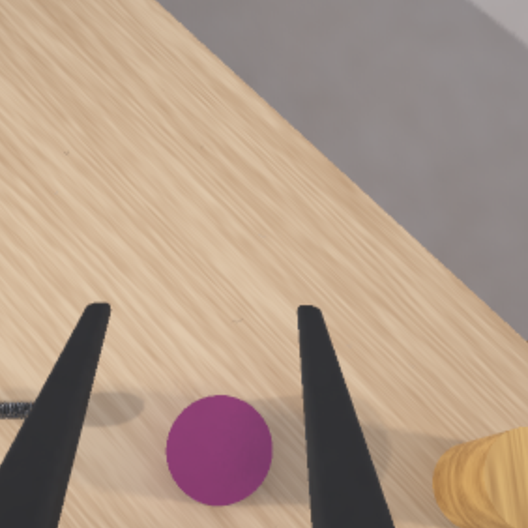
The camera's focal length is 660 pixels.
Relative to my gripper, is the cylinder at (512, 484) on the left or the right?
=> right
Check whether the cylinder at (220, 450) sits less than 12 centimetres away from the jaw tips. (Y/N)
=> N
Approach-axis distance from fingertips to the cylinder at (512, 484), please. Give it in cm. Roughly is fine. Just the number.
=> 7
Depth reading at the spot at (281, 455), in cm? Roughly is fine. Just the number.
=> 38
Identify whether the spot at (281, 455) is left or right of the gripper in the image.
=> right
